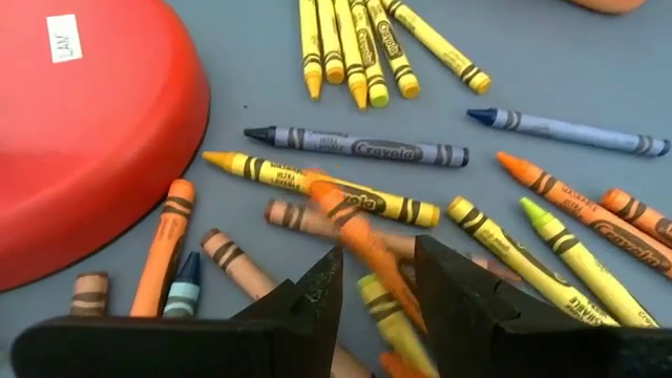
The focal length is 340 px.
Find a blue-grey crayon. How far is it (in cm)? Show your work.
Location: (339, 143)
Edge pixels: (243, 132), (469, 158)
Size in pixels = √((469 − 243)² + (158 − 132)²) = 227 px
Real size ≈ 9.3 cm
Depth = focal length × real size / size in pixels = 340 × 9.3 / 227 = 13.9 cm
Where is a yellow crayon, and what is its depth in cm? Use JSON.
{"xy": [561, 293], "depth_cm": 11.3}
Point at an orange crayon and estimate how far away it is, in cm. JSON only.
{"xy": [164, 250], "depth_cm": 11.0}
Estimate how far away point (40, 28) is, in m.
0.125
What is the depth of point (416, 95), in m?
0.161
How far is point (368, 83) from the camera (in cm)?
15.8
